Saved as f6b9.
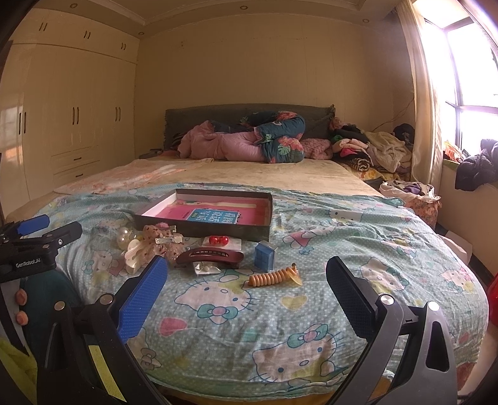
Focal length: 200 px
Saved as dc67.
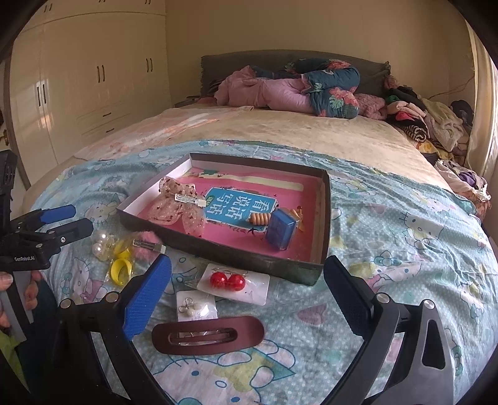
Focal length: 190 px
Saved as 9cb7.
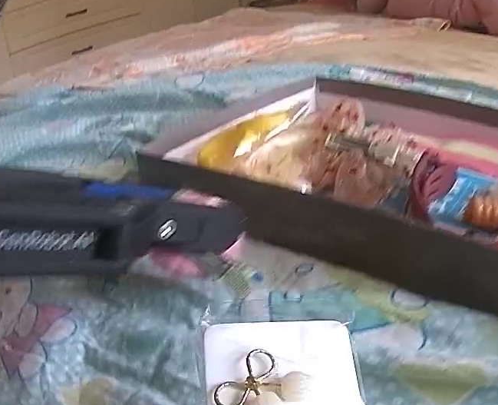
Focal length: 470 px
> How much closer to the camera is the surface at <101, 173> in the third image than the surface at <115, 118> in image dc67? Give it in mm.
1390 mm
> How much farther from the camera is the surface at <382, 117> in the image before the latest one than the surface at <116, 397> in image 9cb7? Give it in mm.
1026 mm
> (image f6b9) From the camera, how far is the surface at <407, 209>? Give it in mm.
535 mm
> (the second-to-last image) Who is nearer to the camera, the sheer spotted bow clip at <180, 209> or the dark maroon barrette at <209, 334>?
The dark maroon barrette
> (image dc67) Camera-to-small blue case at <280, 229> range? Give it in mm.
218 mm
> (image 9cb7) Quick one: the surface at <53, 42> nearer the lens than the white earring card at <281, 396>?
No
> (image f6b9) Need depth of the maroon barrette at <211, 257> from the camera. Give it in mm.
288 mm
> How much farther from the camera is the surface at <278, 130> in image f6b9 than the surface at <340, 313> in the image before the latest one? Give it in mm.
1318 mm
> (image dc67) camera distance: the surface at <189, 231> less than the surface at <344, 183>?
Yes
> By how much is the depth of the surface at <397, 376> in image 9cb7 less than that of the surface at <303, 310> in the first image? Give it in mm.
50 mm
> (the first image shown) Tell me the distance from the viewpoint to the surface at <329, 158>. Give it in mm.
1825 mm
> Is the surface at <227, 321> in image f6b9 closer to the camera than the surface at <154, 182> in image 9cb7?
Yes
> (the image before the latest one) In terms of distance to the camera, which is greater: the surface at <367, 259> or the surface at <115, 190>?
The surface at <115, 190>
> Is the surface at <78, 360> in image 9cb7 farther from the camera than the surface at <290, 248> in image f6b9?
No
